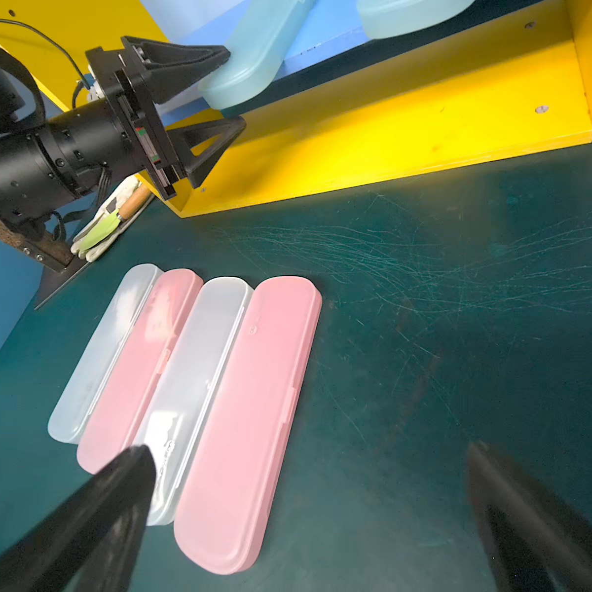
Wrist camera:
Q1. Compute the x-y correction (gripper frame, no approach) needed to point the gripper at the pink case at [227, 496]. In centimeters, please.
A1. 6.2 centimeters to the left and 16.2 centimeters down.

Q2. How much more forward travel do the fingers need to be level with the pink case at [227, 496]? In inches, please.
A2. 3.7 inches.

